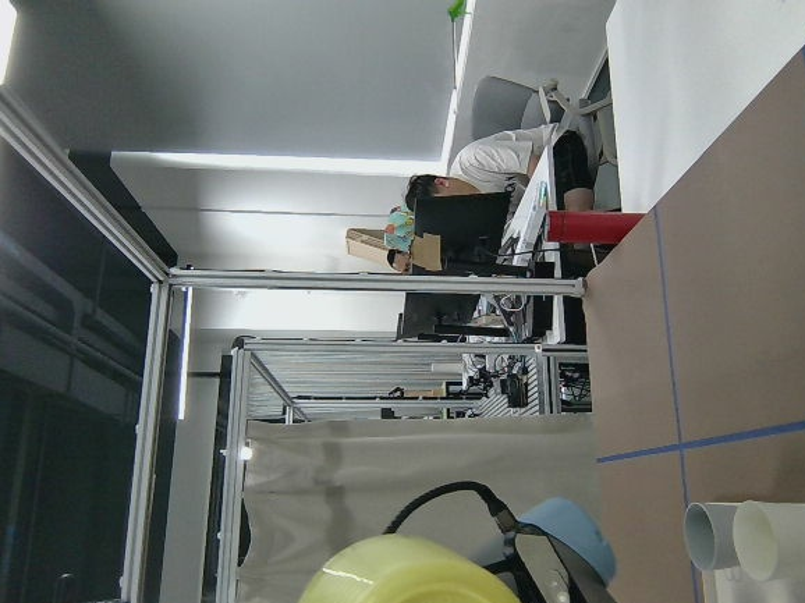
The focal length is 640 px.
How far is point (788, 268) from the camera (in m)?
0.72
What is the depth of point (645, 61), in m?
1.37
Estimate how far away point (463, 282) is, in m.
1.41
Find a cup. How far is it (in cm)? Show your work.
Location: (782, 539)
Edges: (791, 504), (791, 575)
Apparent span = 575 - 504 = 71 px
Real span ≈ 6.7 cm
Distance from the camera = focal length * real span / apparent span = 640 * 6.7 / 71 = 60.4 cm
